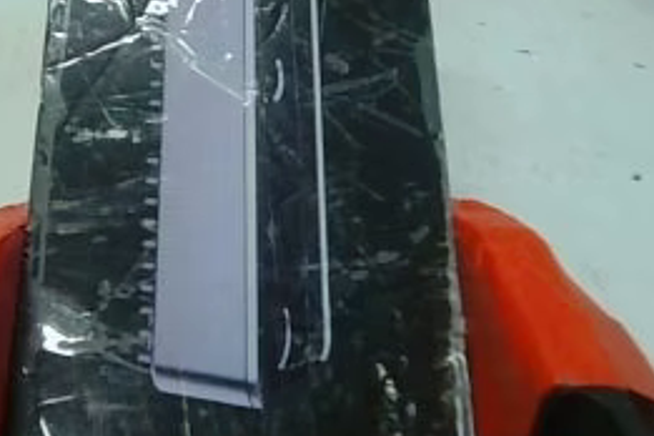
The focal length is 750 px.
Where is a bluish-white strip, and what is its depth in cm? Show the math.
Location: (216, 116)
Endpoints: (161, 121), (256, 121)
Apparent span = 256 - 161 = 95 px
Actual span ≈ 1.4 cm
Distance = focal length × actual span / apparent span = 750 × 1.4 / 95 = 11.1 cm
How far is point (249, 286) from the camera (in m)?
0.103
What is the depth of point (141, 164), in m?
0.110
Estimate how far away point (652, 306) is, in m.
0.156
